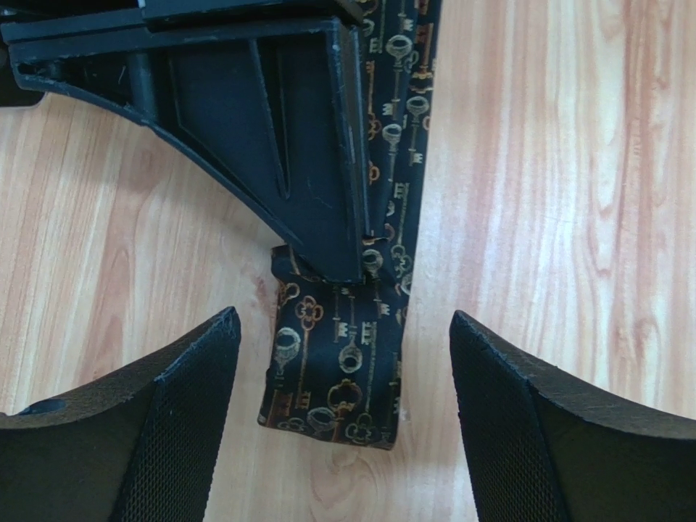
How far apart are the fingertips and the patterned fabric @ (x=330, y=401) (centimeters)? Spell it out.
four centimetres

